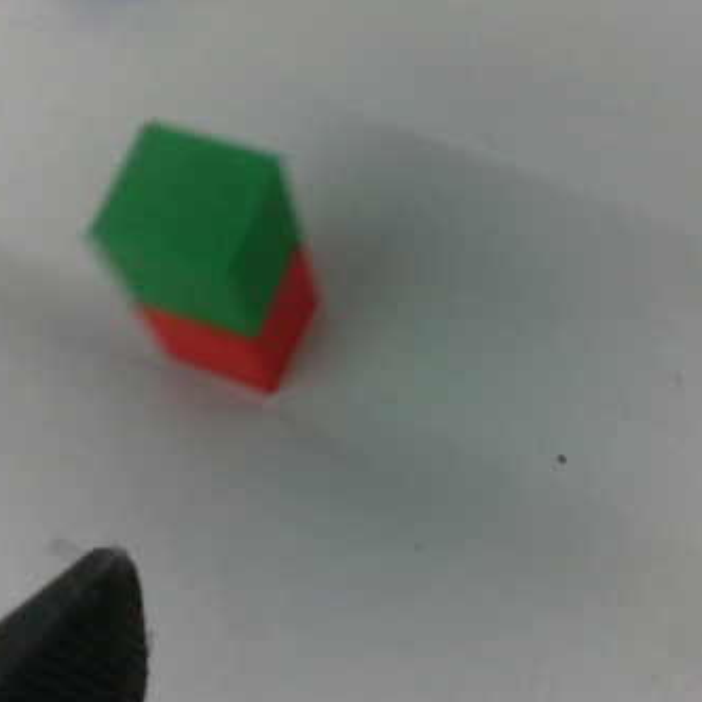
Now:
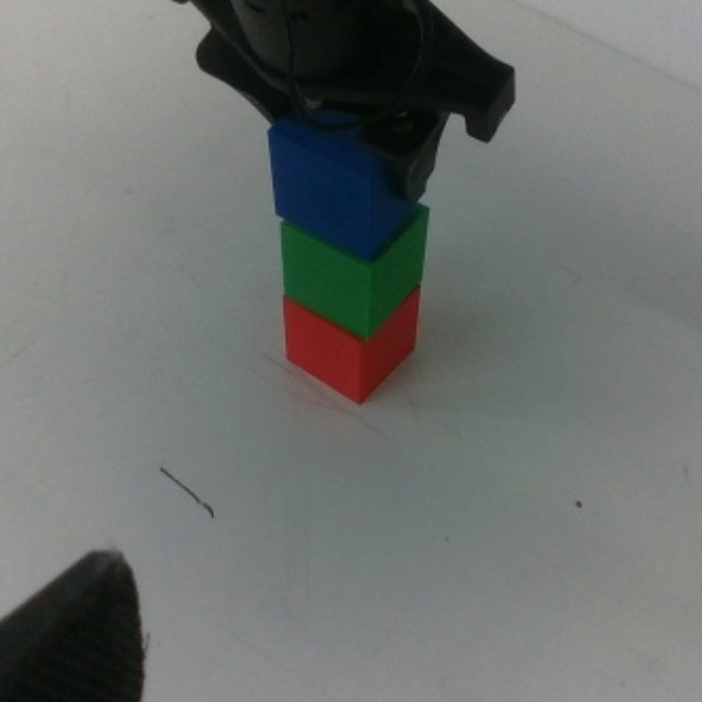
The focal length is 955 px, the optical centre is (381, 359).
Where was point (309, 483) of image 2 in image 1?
[233, 515]
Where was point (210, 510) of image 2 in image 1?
hidden
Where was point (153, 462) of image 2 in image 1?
[36, 537]
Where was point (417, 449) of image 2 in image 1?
[354, 436]
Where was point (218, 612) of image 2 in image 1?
out of view
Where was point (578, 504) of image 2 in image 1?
[560, 459]
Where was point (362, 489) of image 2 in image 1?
[298, 507]
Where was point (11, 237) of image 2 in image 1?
out of view
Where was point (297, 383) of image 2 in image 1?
[189, 386]
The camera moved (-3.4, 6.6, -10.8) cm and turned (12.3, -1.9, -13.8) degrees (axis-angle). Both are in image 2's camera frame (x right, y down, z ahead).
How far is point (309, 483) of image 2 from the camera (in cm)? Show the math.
Same point in image 1: (233, 515)
Lens distortion: small
With the camera's turn undone = (233, 515) rotated by (-12.3, 1.9, 13.8) degrees = (198, 694)
Parallax in y = 694 - 483 = 211 px
Pixels from centre = 694 - 359 = 335 px
Depth = (focal length · move down - pixels from centre · move ahead) / parallax = (955 · 6.6 - 335 · (-10.8)) / 211 = (6303 - (-3618)) / 211 = 9921 / 211 = 47.0 cm
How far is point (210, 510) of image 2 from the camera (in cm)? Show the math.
Same point in image 1: hidden, so can't triangulate
Depth ≈ 45.7 cm
